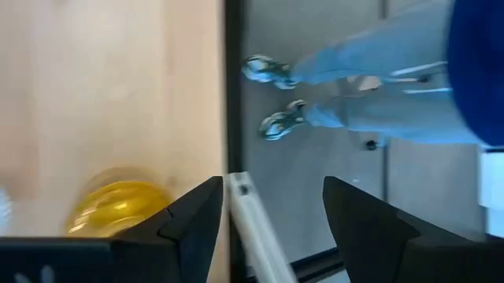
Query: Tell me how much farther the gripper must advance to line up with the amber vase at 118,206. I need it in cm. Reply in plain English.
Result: The approach-axis offset between the TCP and the amber vase at 118,206 is 6.7cm.
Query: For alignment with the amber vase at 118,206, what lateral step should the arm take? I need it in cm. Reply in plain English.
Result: The off-center distance of the amber vase at 118,206 from the gripper centerline is 11.2cm left.
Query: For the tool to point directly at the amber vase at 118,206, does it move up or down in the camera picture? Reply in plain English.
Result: To face the amber vase at 118,206 head-on, the arm should shift in its camera frame down.
